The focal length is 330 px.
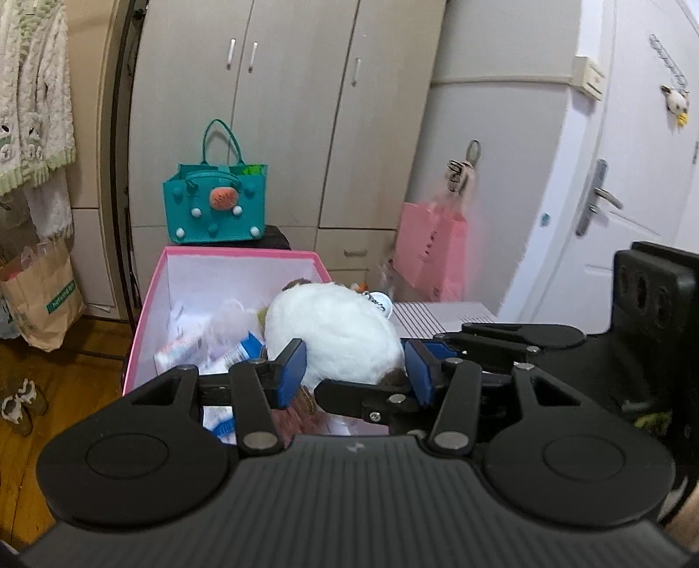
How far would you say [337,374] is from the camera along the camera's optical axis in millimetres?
144

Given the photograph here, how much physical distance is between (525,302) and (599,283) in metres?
0.35

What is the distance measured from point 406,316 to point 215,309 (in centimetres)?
30.9

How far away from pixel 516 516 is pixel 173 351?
0.33m

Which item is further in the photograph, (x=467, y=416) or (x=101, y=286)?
(x=101, y=286)

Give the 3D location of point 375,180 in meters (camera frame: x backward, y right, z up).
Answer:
(-1.213, 0.084, 0.341)

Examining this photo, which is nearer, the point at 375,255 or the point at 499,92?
the point at 499,92

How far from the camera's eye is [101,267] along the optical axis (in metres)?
1.05

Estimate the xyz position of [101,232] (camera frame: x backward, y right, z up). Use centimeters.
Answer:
(-98.7, -98.2, 14.5)

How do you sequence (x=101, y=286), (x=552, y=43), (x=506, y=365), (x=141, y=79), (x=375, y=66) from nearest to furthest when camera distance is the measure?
(x=506, y=365), (x=552, y=43), (x=141, y=79), (x=375, y=66), (x=101, y=286)

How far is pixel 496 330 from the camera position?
0.651ft

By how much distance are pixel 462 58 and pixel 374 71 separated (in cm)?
32.6

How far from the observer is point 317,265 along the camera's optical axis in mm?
422

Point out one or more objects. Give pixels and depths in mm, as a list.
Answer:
- open pink storage box (149, 301): 271 mm
- teal felt tote (215, 206): 825 mm

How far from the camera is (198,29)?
0.71 metres

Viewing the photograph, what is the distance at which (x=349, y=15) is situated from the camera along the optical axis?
851 millimetres

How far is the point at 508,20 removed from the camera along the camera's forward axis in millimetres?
691

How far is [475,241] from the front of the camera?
912 millimetres
